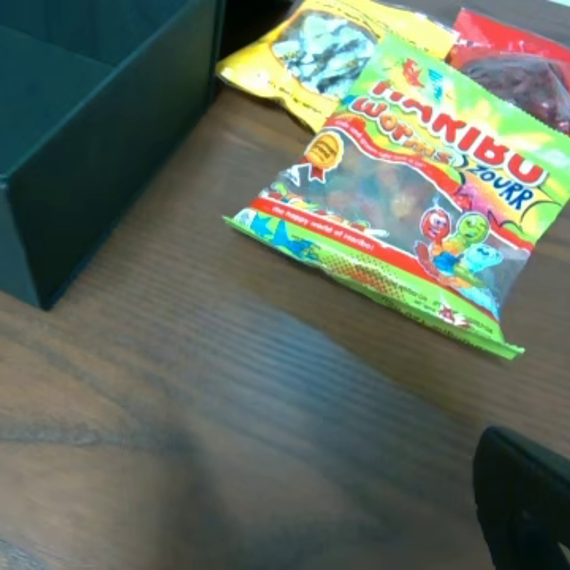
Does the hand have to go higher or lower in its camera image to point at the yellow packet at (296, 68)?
Up

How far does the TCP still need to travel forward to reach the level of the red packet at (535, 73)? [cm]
29.0 centimeters

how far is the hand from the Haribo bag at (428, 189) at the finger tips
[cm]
22.0 centimeters

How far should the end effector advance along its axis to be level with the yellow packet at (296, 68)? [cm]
28.0 centimeters

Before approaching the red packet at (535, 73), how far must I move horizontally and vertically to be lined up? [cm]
Right by 20.7 centimeters, then up by 5.8 centimeters

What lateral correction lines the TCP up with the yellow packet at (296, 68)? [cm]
Right by 4.9 centimeters

